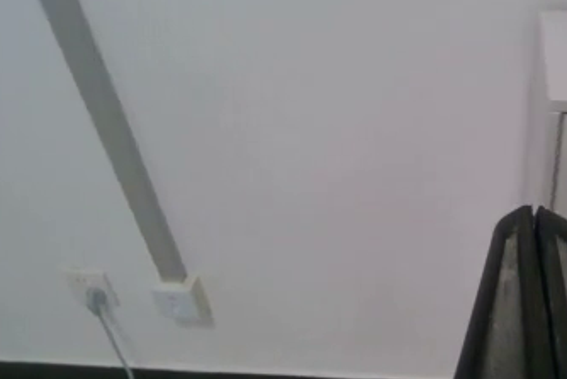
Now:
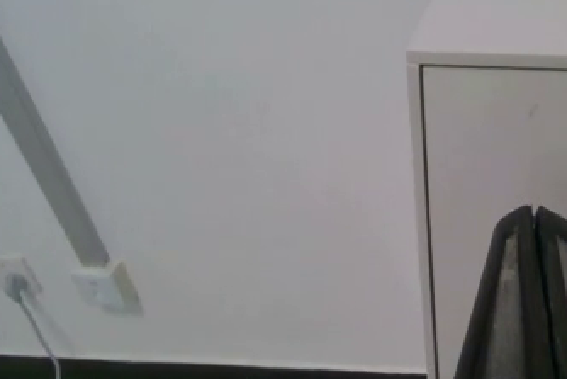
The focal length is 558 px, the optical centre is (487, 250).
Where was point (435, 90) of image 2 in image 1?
out of view
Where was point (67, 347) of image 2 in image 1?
[139, 358]
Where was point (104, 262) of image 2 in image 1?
[182, 278]
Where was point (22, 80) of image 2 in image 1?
[124, 107]
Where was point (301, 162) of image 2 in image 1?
[384, 184]
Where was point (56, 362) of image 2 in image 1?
[130, 372]
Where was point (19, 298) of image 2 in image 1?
[98, 311]
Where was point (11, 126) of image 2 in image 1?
[110, 151]
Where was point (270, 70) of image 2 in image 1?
[363, 98]
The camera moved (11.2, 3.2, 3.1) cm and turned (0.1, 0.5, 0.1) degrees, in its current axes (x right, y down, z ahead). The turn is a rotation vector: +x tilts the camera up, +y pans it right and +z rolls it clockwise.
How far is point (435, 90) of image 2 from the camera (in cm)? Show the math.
In image 1: out of view, so can't triangulate
Estimated depth ≈ 44.7 cm
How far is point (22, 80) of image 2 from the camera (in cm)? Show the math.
In image 1: (124, 107)
Lens distortion: small
Without the rotation = (124, 107) rotated by (-0.1, -0.5, -0.1) degrees = (117, 108)
Parallax in x = 117 - 22 = 95 px
Pixels from centre = 117 - 487 = -370 px
Depth = (focal length × move right - pixels from centre × move ahead) / parallax = (558 × 11.2 - (-370) × 3.1) / 95 = (6249.6 - (-1147)) / 95 = 7396.6 / 95 = 77.9 cm
